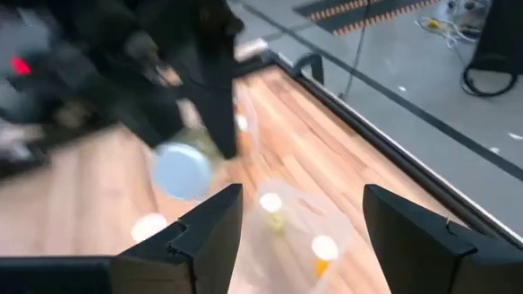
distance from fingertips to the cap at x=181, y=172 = 3 in
